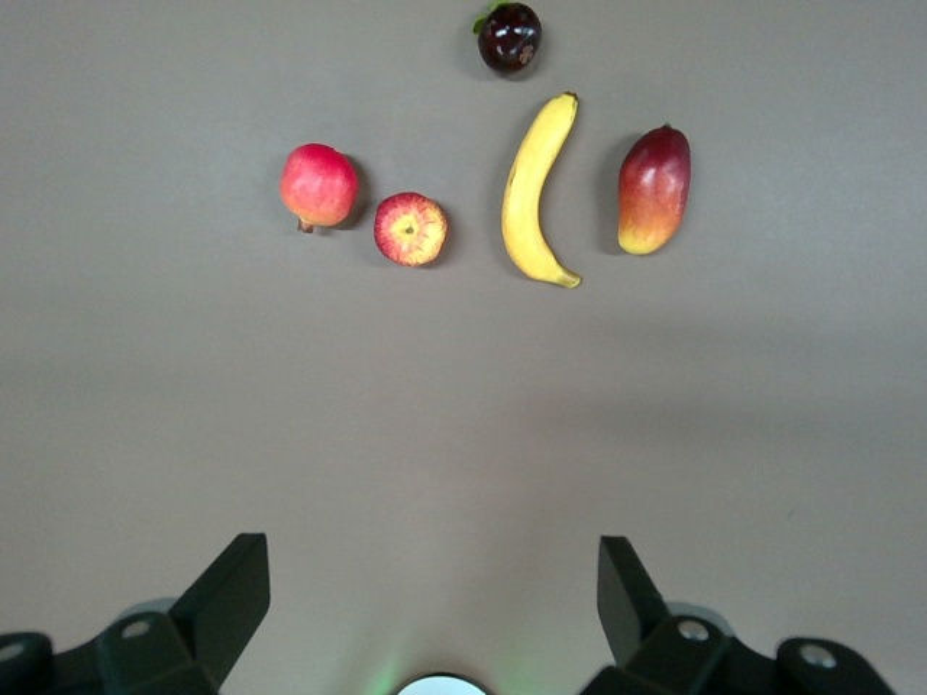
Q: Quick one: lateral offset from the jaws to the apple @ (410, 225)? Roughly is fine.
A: Left 2 inches.
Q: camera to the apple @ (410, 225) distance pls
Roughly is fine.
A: 22 inches.
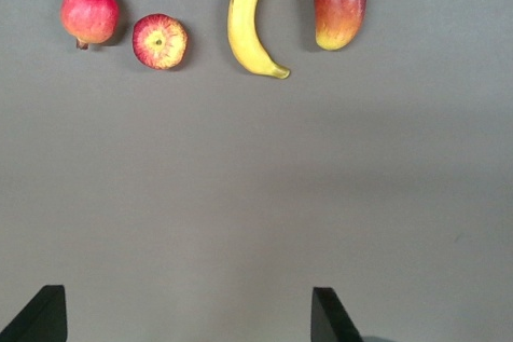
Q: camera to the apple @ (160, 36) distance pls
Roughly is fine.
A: 21 inches.
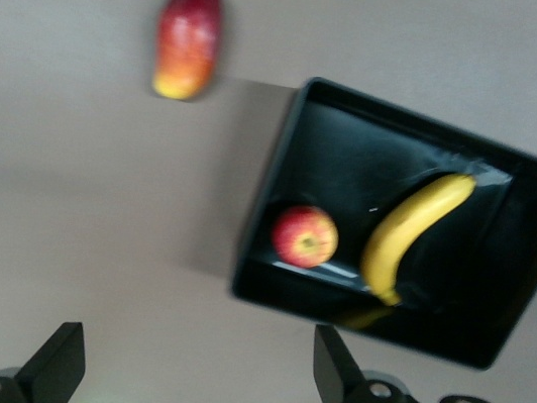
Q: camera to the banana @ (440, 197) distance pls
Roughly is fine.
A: 18 inches.
